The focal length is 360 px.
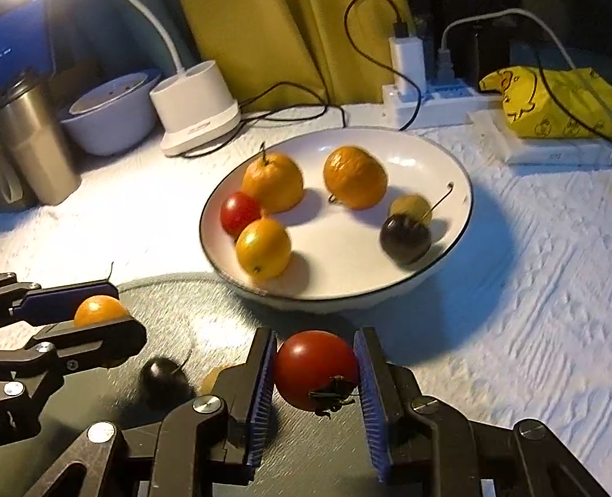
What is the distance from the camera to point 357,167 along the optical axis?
0.217 meters

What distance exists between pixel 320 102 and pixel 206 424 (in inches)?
16.16

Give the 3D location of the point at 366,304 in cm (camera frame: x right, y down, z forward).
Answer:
(2.9, 2.7, 16.9)

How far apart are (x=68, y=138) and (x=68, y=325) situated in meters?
0.361

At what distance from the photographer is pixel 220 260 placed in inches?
8.24

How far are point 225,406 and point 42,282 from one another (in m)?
0.297

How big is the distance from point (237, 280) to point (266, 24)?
0.309 metres

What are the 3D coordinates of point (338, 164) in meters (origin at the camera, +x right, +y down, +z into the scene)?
(0.021, -0.054, 0.224)

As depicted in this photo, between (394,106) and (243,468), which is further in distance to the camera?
(394,106)

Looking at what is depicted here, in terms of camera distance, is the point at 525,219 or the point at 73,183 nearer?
the point at 525,219

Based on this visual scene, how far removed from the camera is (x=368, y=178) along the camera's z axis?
21.8 centimetres

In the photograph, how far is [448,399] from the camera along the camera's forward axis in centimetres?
14.4

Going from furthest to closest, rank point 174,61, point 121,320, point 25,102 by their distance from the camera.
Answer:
point 174,61 > point 25,102 > point 121,320

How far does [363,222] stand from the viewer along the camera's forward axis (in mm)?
233

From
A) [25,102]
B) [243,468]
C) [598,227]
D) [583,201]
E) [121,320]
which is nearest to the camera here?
[243,468]

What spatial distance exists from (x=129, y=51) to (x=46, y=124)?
204 mm

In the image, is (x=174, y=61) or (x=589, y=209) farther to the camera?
(x=174, y=61)

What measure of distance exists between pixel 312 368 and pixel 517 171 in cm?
24.3

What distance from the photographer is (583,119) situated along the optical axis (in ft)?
0.679

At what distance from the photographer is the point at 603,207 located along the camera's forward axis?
7.79 inches

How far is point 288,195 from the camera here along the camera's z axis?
0.243 meters

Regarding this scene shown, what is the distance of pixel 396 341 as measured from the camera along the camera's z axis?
17.2cm

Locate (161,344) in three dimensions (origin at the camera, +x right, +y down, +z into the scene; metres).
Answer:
(-0.087, 0.058, 0.197)
